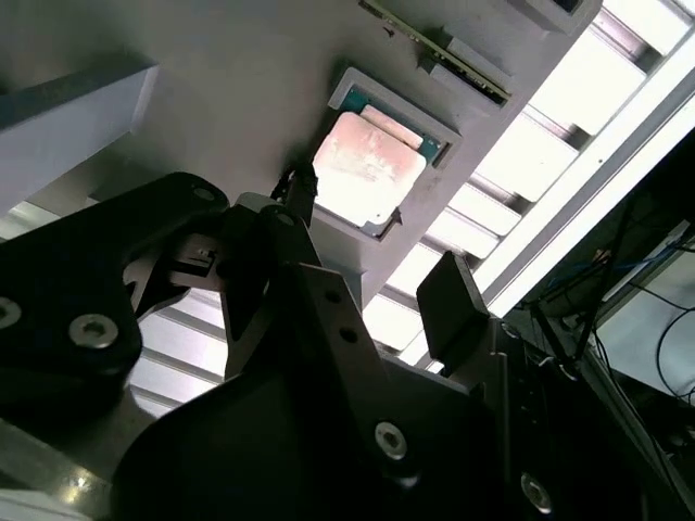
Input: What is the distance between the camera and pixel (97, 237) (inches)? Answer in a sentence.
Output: I'd say 3.2 in.
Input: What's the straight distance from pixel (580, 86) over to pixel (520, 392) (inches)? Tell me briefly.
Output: About 6.1 in apart.
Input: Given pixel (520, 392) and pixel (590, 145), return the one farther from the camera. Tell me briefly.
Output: pixel (590, 145)
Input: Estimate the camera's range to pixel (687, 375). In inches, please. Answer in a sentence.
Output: Pixel (687, 375) sits about 51.3 in away.
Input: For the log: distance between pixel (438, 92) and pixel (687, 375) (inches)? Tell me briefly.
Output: Roughly 61.8 in in a straight line.
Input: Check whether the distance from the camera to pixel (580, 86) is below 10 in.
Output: yes
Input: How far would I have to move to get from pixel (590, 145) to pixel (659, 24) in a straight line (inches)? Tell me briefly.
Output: Roughly 2.1 in in a straight line.
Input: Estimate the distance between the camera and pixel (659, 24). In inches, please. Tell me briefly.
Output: Close to 6.9 in.
